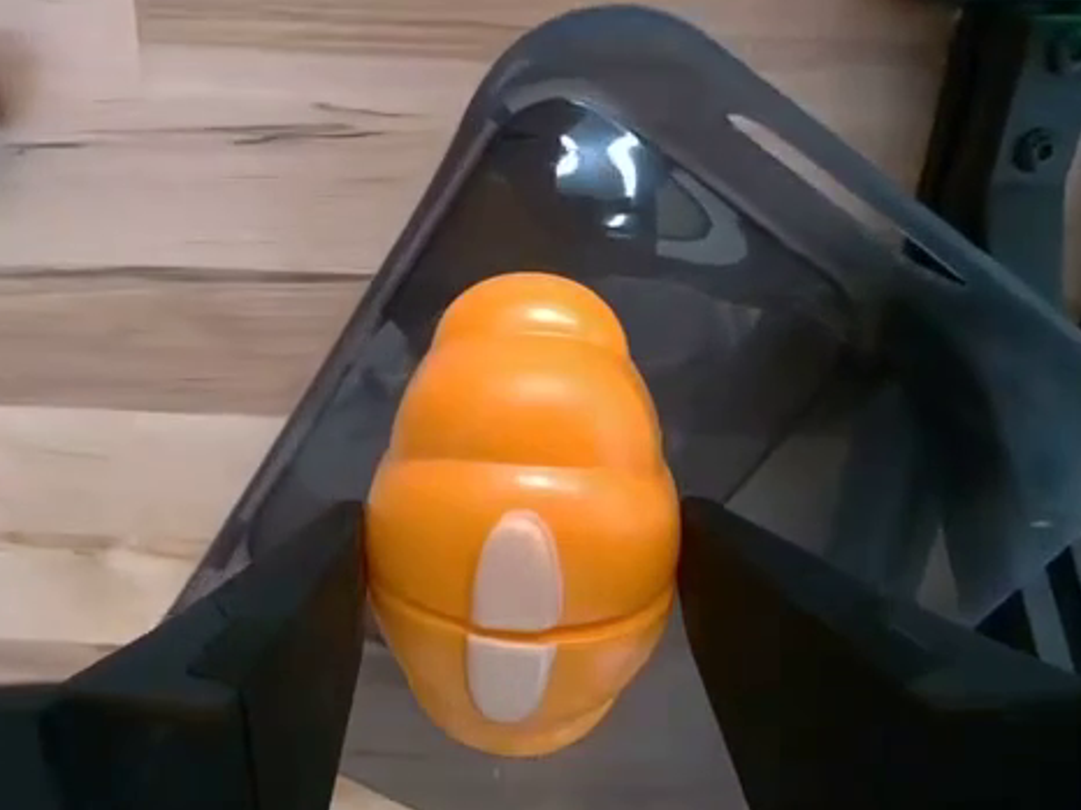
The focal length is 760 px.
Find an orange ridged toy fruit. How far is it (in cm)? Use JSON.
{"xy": [525, 493], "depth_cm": 8.8}
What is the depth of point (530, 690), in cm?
9.2
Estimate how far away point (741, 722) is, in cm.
8.5
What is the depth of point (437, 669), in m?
0.096
